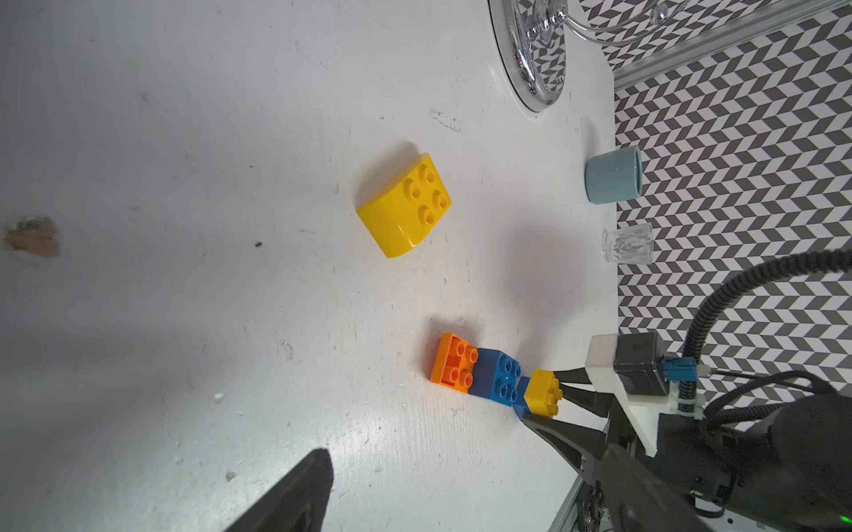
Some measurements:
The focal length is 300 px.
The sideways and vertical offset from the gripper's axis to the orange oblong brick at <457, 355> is 0.7 centimeters to the right and 4.5 centimeters down.
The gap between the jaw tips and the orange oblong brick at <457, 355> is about 10.8 centimeters.
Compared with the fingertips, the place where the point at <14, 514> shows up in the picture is lower.
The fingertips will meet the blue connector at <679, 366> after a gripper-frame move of 15.3 centimeters to the right, 4.8 centimeters down and 9.1 centimeters forward.
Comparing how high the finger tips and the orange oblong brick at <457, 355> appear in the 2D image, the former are lower.
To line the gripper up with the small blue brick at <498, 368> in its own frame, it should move 3.6 centimeters to the right and 5.8 centimeters down.
